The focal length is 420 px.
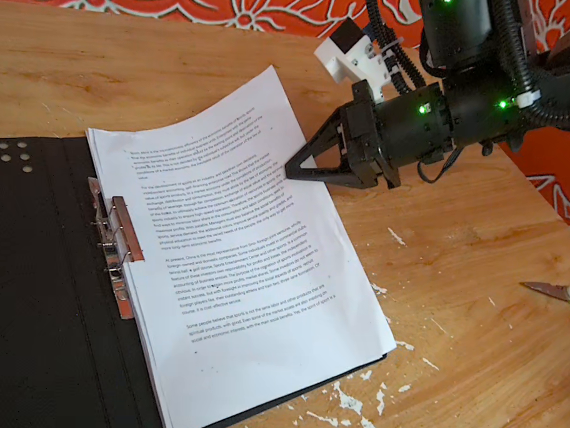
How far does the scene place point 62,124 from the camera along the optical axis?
17.58 inches

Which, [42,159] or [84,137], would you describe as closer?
[42,159]

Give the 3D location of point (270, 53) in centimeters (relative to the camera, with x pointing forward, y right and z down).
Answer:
(69.6, -2.2, -23.5)

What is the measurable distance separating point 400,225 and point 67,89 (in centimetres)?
41.9

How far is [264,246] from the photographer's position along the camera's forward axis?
0.435m

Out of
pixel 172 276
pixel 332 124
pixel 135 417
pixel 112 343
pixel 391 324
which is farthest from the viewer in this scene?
pixel 391 324

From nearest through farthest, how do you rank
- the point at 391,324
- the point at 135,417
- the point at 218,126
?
the point at 135,417, the point at 391,324, the point at 218,126

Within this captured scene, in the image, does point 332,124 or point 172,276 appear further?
point 332,124

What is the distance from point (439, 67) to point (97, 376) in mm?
349

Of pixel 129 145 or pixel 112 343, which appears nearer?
pixel 112 343

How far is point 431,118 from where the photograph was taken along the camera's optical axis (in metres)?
0.358

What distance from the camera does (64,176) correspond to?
1.323 ft

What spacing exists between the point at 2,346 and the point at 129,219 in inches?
5.20

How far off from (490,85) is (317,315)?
9.22 inches

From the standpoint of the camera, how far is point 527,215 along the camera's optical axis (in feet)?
2.213

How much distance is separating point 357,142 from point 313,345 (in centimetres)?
17.3

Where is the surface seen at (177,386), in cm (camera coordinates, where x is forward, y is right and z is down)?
(31.5, -8.3, 12.5)

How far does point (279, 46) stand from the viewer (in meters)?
0.719

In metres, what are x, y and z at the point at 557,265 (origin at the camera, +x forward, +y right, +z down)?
(0.615, 0.401, 0.073)

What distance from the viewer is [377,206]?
21.58 inches

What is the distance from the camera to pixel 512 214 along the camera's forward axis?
657mm

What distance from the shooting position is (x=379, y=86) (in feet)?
1.369

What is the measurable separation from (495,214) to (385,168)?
356 mm
